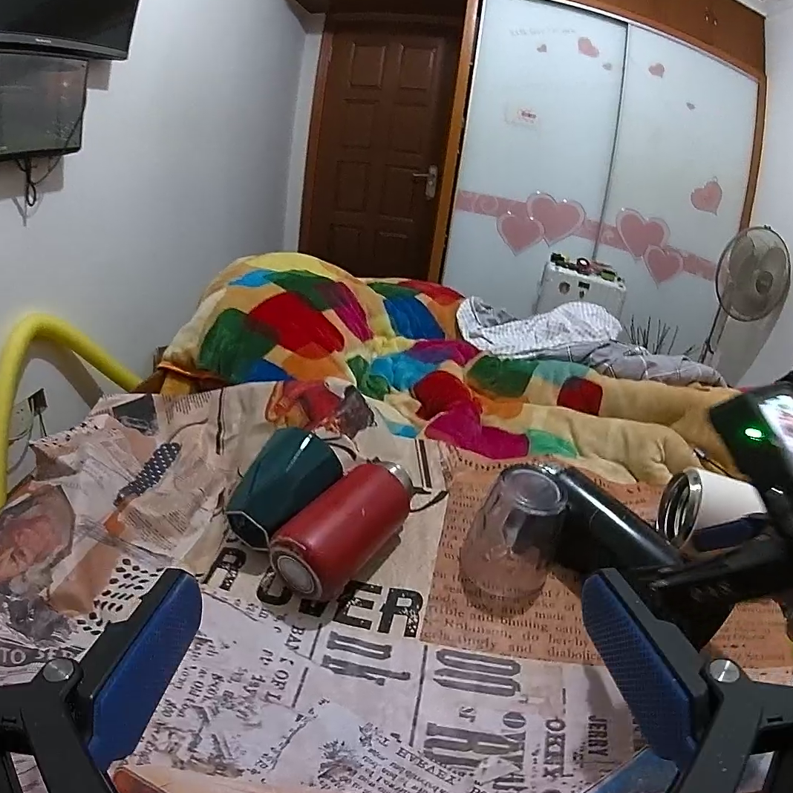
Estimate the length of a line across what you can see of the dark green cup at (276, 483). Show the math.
Physical size ≈ 9.9 cm
Opposite edges: (231, 527), (322, 440)
Size in pixels = √((322 − 231)² + (527 − 440)²) = 126 px
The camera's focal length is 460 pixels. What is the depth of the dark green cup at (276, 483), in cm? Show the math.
Depth = focal length × physical size ÷ size in pixels = 460 × 9.9 ÷ 126 = 36.1 cm
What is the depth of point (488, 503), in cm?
32.0
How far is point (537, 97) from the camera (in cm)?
157.4
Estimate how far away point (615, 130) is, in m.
1.564
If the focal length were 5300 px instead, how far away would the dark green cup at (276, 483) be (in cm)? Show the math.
Depth = focal length × physical size ÷ size in pixels = 5300 × 9.9 ÷ 126 = 416.4 cm
